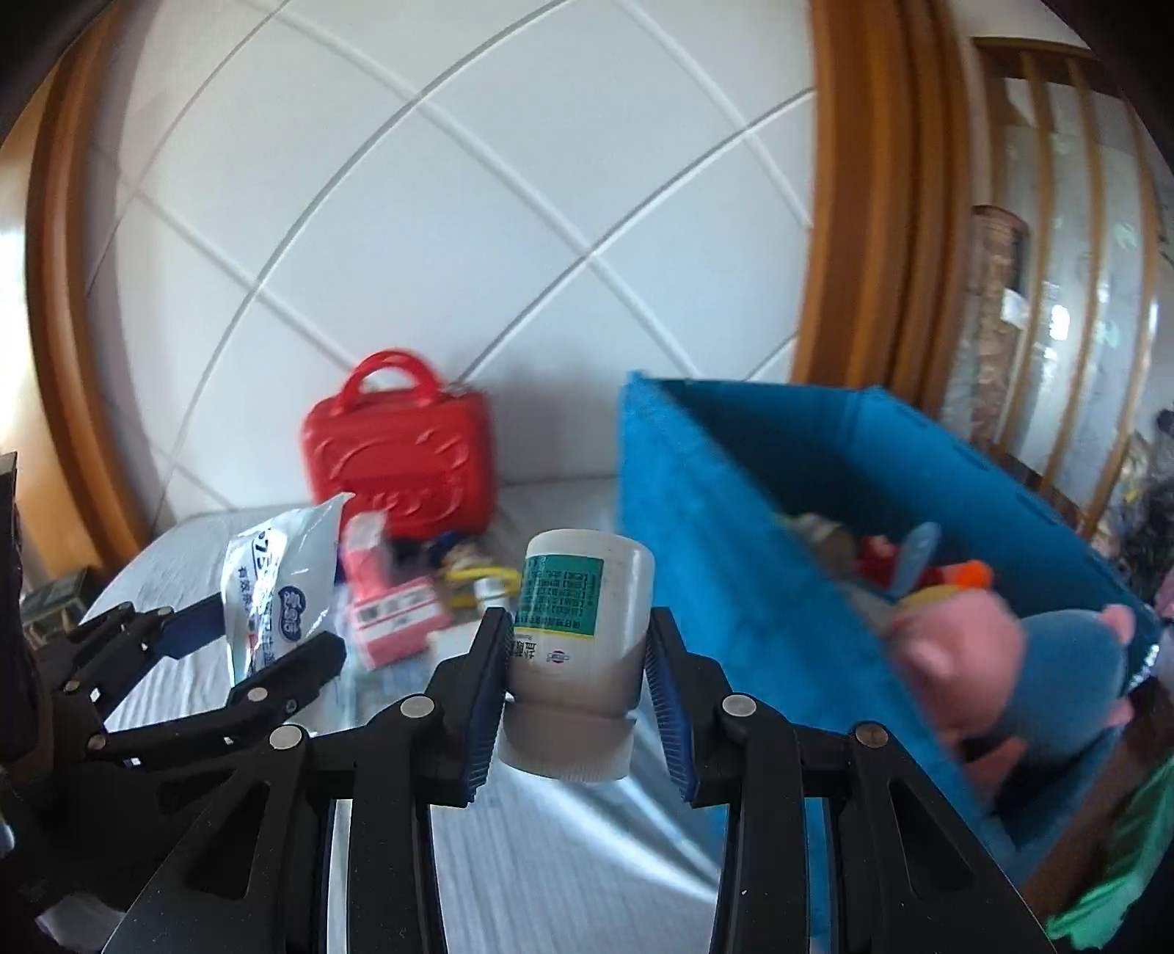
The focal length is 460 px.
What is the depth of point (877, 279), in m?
0.67
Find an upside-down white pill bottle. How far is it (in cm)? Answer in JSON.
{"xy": [577, 654], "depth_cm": 10.0}
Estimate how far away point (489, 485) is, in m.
0.66
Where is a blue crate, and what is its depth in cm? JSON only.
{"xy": [734, 514], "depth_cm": 28.4}
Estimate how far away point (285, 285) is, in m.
0.58
